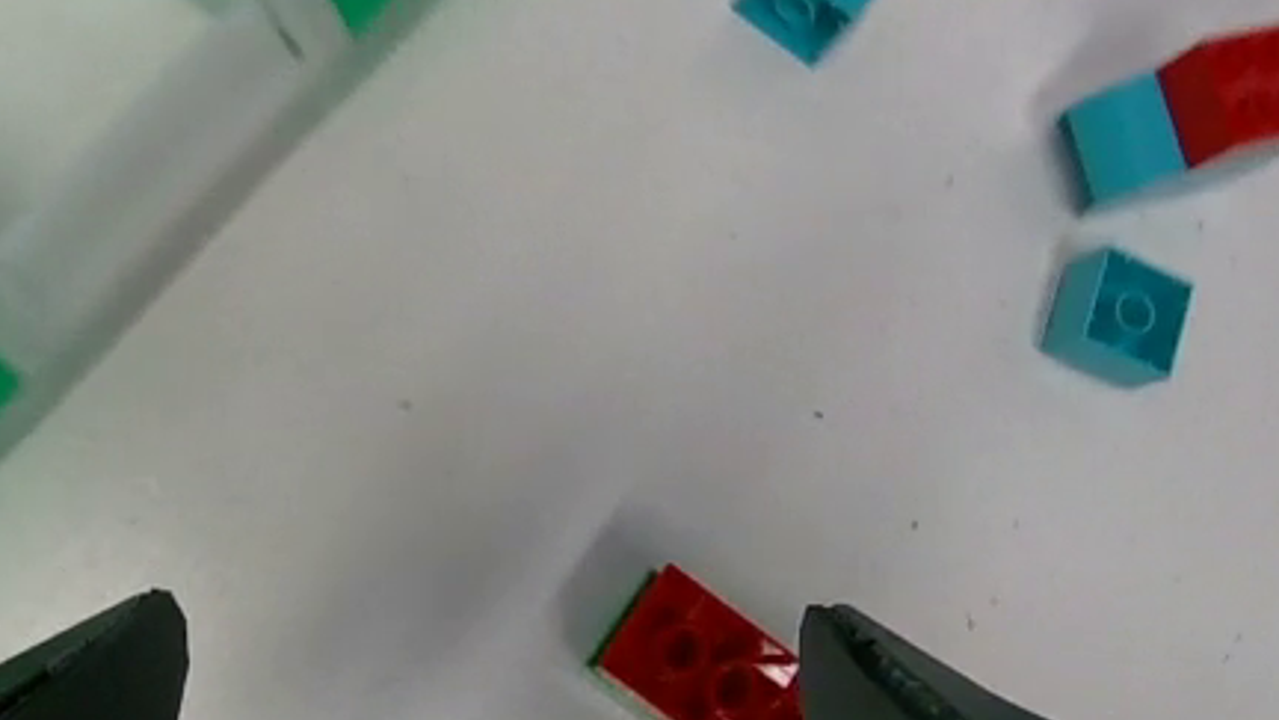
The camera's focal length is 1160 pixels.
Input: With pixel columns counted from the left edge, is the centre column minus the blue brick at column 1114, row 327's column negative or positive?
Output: negative
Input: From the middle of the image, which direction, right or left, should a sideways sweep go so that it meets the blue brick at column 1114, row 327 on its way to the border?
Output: right
